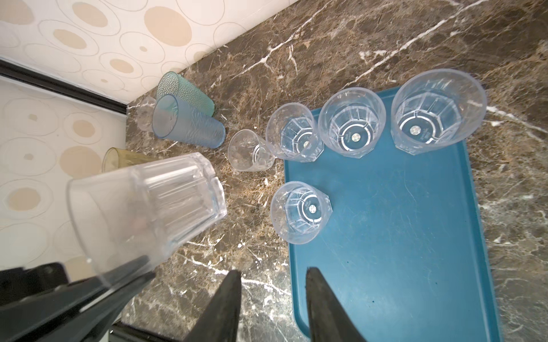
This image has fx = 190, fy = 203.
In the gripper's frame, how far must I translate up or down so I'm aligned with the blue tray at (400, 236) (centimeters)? The gripper should go 12.6 cm down.
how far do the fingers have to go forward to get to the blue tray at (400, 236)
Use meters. About 0.156 m.
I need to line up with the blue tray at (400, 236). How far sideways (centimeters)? Just about 19.1 cm to the right.
